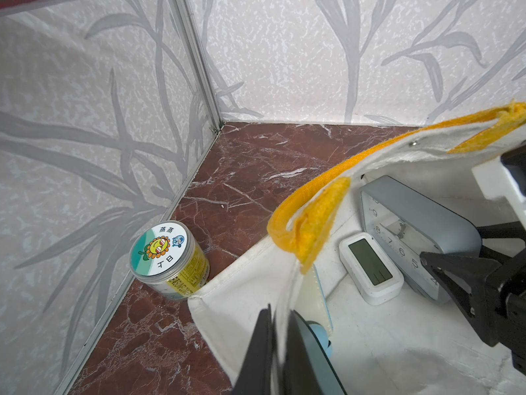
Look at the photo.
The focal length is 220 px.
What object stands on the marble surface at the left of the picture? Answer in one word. Jar
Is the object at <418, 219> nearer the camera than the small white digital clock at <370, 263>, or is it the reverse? The object at <418, 219> is in front.
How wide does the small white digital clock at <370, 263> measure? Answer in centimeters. Roughly 5.8 centimeters.
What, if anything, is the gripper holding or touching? The white fabric with yellow trim
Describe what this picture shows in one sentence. A robot gripper is at a white cloth bag with yellow trim holding a small white device with a screen and a grey box-like object, with a round container nearby on a reddish-brown marbled surface.
